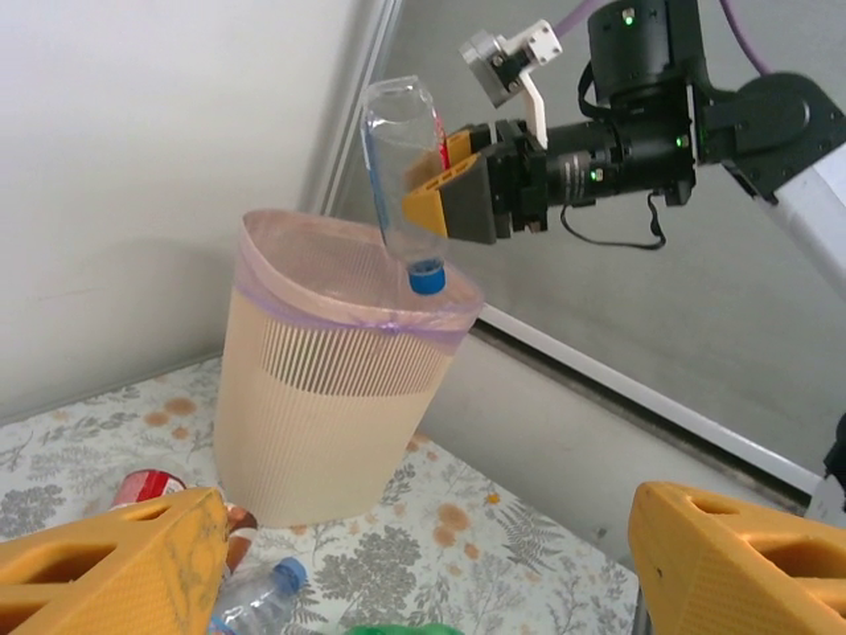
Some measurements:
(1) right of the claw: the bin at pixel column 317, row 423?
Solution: Nope.
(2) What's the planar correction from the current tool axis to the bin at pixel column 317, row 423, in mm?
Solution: 105 left; 246 down
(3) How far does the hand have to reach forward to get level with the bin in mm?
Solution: 353
